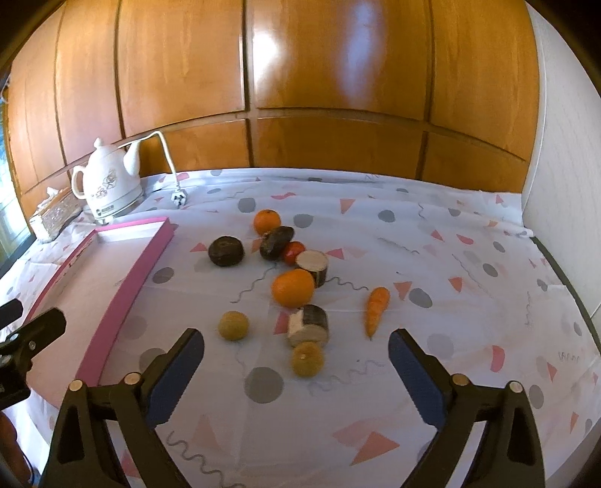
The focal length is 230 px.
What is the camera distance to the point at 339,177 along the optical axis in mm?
465

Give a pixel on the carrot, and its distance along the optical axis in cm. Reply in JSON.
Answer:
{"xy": [376, 305], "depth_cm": 20.7}

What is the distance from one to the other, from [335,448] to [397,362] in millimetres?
87

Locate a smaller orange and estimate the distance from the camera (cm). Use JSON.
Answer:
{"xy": [267, 221], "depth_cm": 30.5}

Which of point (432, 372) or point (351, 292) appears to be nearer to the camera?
point (432, 372)

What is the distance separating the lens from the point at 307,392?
15.4 centimetres

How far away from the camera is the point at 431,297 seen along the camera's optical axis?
0.228 m

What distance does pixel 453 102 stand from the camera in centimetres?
32.6

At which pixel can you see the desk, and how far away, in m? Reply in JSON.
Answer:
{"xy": [469, 270], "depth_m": 0.260}

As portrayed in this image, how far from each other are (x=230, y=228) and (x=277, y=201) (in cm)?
8.8

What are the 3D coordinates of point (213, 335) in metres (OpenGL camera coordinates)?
(-0.075, -0.067, -0.193)

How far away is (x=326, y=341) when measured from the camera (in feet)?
0.592

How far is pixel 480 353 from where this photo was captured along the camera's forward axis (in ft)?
0.536

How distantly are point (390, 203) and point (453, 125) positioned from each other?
0.940 feet

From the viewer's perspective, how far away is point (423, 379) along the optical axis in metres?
0.068

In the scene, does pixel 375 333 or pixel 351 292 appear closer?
pixel 375 333

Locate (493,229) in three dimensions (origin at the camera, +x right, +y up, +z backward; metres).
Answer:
(0.394, 0.062, -0.333)

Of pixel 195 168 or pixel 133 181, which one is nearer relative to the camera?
pixel 133 181

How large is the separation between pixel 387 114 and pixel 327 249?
1.120 feet

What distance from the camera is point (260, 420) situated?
135 millimetres

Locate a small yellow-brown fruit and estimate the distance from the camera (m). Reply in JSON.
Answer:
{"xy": [308, 358], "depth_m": 0.157}
